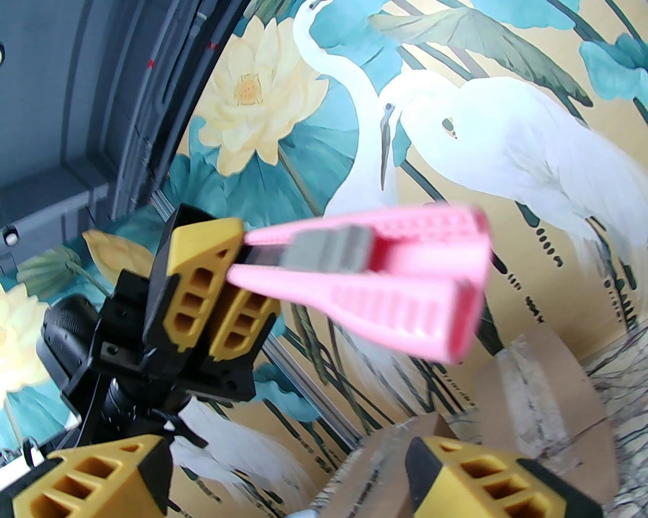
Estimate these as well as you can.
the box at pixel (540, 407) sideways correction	right by 23.9 cm
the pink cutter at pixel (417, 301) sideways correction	right by 2.3 cm
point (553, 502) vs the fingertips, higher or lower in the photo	lower
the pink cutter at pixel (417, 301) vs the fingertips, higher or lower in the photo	higher
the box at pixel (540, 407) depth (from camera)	23.2 cm
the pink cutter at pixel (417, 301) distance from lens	6.6 cm
